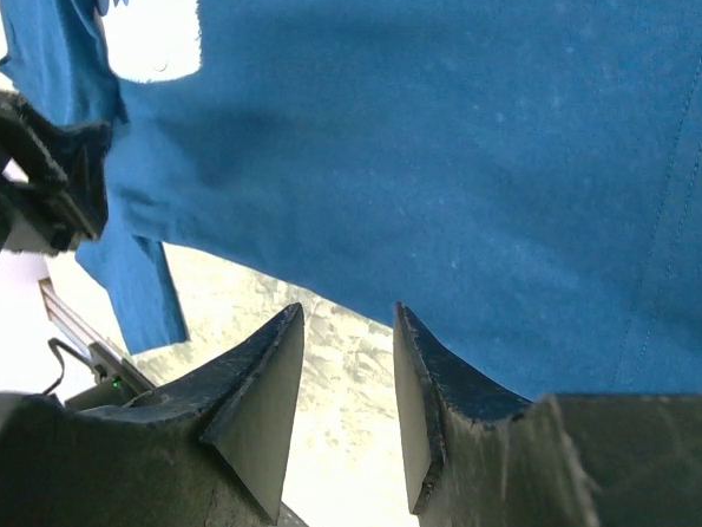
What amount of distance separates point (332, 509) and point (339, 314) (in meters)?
0.168

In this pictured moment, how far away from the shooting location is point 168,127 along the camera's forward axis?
313mm

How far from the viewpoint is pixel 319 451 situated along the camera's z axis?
1.056 ft

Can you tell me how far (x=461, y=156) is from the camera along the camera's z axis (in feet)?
0.576

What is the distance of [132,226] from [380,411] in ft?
0.874

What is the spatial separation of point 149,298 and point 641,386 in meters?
0.396

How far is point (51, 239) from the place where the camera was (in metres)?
0.254

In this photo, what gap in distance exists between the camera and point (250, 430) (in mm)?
87

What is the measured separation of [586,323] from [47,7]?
463mm

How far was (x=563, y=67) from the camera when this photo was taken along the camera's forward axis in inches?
5.58

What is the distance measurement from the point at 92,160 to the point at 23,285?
1.846 ft

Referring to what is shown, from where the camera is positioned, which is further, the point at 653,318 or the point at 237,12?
the point at 237,12

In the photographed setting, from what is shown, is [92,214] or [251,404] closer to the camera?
[251,404]

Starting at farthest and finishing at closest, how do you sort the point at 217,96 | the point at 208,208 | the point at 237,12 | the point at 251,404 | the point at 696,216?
the point at 208,208, the point at 217,96, the point at 237,12, the point at 696,216, the point at 251,404

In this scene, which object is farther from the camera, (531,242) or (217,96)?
(217,96)

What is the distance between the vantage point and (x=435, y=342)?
0.110 metres

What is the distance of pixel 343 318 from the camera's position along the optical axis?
0.841 ft

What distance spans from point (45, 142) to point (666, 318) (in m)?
0.279

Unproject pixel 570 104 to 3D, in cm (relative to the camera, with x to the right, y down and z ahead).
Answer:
(7.0, -5.0, 14.4)

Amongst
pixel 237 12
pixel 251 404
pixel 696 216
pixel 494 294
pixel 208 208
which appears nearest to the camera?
pixel 251 404

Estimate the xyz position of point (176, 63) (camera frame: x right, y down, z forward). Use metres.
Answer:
(-0.107, -0.123, 0.283)

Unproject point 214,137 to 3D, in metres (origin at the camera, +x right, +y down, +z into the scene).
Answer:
(-0.083, -0.076, 0.281)

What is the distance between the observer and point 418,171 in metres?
0.191
